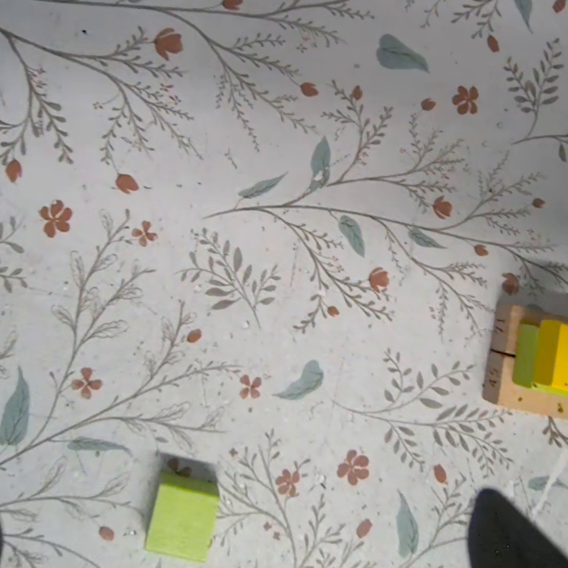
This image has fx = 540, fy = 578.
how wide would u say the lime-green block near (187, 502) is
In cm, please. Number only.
3.0
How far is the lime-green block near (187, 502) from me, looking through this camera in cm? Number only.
25.9
